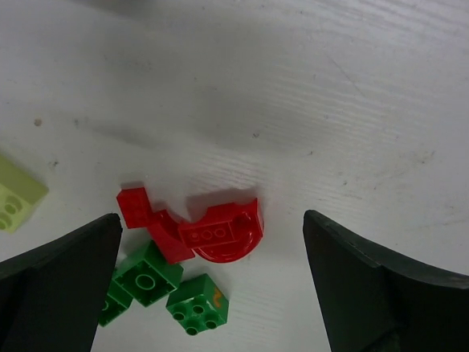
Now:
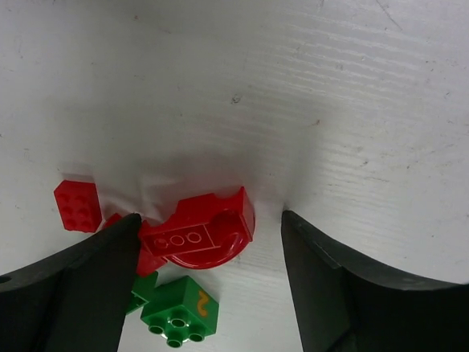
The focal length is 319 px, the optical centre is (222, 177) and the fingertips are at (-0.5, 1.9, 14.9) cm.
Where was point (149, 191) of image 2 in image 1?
[186, 199]
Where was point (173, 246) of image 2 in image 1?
[203, 239]
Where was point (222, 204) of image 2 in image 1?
[241, 209]
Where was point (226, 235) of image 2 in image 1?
[243, 233]
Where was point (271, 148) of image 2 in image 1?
[278, 170]
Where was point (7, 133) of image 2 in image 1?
[87, 151]
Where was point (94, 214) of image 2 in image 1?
[147, 215]
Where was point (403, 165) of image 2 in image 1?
[371, 187]
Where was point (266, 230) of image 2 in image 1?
[271, 233]
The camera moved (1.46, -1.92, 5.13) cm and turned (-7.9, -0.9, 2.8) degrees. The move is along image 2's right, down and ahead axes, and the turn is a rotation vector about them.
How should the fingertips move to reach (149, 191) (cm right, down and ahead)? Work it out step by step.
Same point in image 1: (186, 199)
Lens distortion: small
Corrected for the turn = (186, 199) rotated by (7.9, 0.9, -2.8) degrees = (191, 157)
Parallax in x = 191 − 149 = 42 px
Pixels from centre = 191 − 222 = -31 px
Depth = (focal length × move right − pixels from centre × move ahead) ÷ parallax = (319 × 1.46 − (-31) × 5.13) ÷ 42 = (465.74 − (-159.03)) ÷ 42 = 624.77 ÷ 42 = 14.9 cm
Right of the camera = (x − centre x) × depth ÷ focal length = (149 − 222) × 14.9 ÷ 319 = -3.4 cm
Down from the camera = (y − centre y) × depth ÷ focal length = (191 − 177) × 14.9 ÷ 319 = 0.7 cm
From the fingertips = (right, down, depth) − fingertips = (-3.4, 0.7, 14.9) − (-0.5, 1.9, 14.9) = (-2.9, -1.2, 0.0) cm
Between the fingers? maybe
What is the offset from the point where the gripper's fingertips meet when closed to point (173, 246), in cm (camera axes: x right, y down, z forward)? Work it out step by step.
Same point in image 1: (203, 239)
Lens distortion: small
Corrected for the turn = (203, 239) rotated by (7.9, 0.9, -2.8) degrees = (210, 195)
Parallax in y = 195 − 246 = -51 px
Pixels from centre = 195 − 177 = 18 px
Depth = (focal length × move down − pixels from centre × move ahead) ÷ parallax = (319 × (-1.92) − 18 × 5.13) ÷ (-51) = (-612.48 − 92.34) ÷ (-51) = -704.82 ÷ (-51) = 13.8 cm
Right of the camera = (x − centre x) × depth ÷ focal length = (173 − 222) × 13.8 ÷ 319 = -2.1 cm
Down from the camera = (y − centre y) × depth ÷ focal length = (246 − 177) × 13.8 ÷ 319 = 3.0 cm
From the fingertips = (right, down, depth) − fingertips = (-2.1, 3.0, 13.8) − (-0.5, 1.9, 14.9) = (-1.6, 1.1, -1.1) cm
Between the fingers? yes
